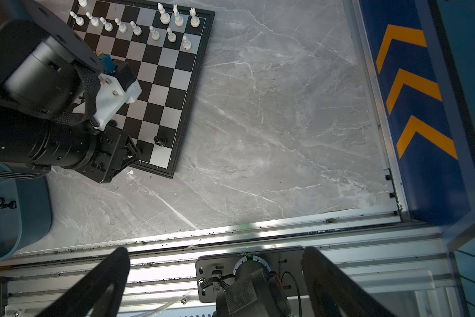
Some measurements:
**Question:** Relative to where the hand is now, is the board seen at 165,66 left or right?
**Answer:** left

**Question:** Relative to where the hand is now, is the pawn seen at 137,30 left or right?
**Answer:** left

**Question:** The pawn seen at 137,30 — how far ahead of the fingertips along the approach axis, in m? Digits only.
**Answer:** 0.366

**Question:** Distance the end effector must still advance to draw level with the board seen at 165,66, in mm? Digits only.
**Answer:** 327

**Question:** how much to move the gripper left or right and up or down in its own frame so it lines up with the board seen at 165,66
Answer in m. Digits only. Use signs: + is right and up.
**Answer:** (-0.094, 0.072)

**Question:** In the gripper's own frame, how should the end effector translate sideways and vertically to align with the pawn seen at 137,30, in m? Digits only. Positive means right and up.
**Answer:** (-0.152, 0.134)

